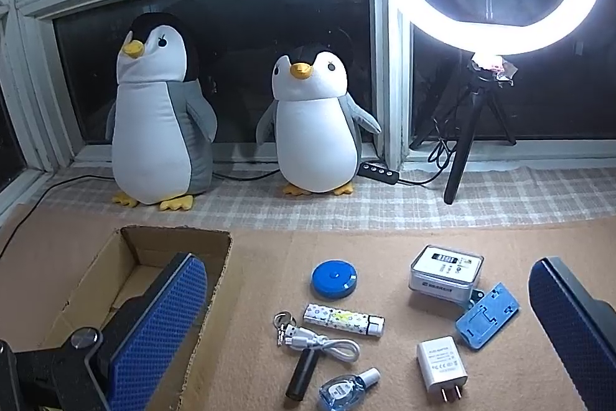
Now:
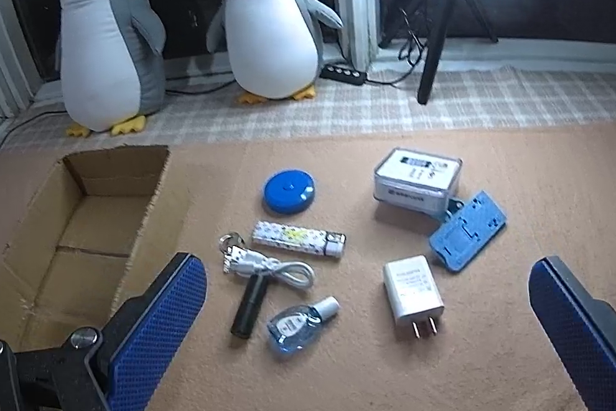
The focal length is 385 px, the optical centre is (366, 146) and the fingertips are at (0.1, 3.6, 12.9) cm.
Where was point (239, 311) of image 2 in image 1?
[293, 378]
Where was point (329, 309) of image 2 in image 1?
[372, 378]
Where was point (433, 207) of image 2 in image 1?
[459, 296]
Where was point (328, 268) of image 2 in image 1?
[370, 345]
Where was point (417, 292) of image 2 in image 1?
[445, 365]
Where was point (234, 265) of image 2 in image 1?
[288, 340]
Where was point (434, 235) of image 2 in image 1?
[460, 320]
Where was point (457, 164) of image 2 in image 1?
[479, 260]
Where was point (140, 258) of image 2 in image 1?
[209, 329]
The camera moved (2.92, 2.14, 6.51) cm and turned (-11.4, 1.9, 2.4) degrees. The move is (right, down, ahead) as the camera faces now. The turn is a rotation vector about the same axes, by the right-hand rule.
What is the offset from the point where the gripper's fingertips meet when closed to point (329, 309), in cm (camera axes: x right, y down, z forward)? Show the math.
In image 1: (372, 378)
Lens distortion: too large to triangulate
Depth ~ 26.7 cm
Right of the camera ~ -2.7 cm
Down from the camera ~ 12.0 cm
From the fingertips = (right, down, depth) - fingertips = (-2.7, 12.0, 26.7) - (0.1, 3.6, 12.9) = (-2.8, 8.4, 13.8) cm
Between the fingers? no
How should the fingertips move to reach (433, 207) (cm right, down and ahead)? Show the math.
In image 1: (459, 296)
Lens distortion: too large to triangulate
Depth ~ 31.8 cm
Right of the camera = (x - centre x) * depth / focal length = (433 - 366) * 31.8 / 385 = 5.5 cm
Down from the camera = (y - centre y) * depth / focal length = (207 - 146) * 31.8 / 385 = 5.0 cm
From the fingertips = (right, down, depth) - fingertips = (5.5, 5.0, 31.8) - (0.1, 3.6, 12.9) = (5.4, 1.4, 18.9) cm
Between the fingers? no
